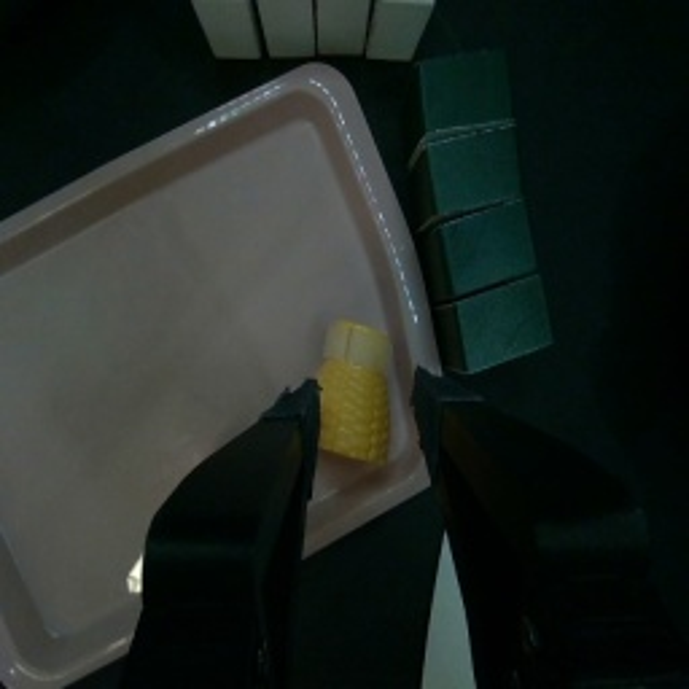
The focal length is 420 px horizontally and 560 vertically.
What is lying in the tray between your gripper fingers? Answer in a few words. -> A yellow toy corn piece.
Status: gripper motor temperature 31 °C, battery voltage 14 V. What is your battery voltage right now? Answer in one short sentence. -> My battery voltage is 14 V.
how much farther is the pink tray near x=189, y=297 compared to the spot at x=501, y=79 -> 0.032 meters
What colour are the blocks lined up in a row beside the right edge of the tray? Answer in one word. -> Green
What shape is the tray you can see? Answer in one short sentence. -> The tray is a rectangle with rounded corners.
